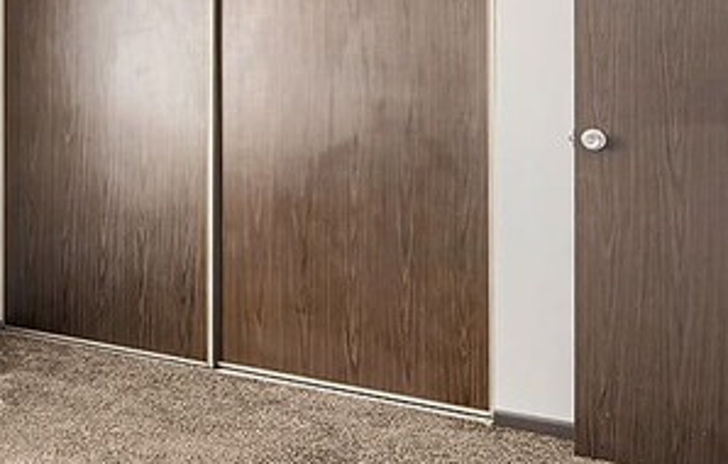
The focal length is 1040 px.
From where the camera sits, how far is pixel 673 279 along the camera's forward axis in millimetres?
3274

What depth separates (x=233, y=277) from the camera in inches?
163

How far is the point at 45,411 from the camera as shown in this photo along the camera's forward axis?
3.59 meters

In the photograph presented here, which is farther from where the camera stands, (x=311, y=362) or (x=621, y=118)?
(x=311, y=362)

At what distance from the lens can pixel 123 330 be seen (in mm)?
4365

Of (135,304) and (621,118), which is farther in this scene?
(135,304)

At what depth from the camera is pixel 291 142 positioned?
3.97 meters

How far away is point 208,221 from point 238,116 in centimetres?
44

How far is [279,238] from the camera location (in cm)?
405

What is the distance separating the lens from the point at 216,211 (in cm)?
414

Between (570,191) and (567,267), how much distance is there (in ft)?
0.81

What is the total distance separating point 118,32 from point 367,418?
1.87 m

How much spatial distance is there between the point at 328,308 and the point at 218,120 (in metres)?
0.86

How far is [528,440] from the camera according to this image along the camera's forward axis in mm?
3578

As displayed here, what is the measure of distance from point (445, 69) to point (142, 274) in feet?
5.05

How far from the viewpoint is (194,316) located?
13.8ft

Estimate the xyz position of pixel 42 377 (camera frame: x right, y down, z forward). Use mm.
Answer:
(-1254, 574, 3971)

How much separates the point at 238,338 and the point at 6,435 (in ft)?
3.62

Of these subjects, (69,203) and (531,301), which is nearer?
(531,301)

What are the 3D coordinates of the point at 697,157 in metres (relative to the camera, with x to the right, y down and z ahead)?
(0.95, -0.22, 3.22)

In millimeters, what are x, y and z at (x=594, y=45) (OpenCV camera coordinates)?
(692, -573, 3298)
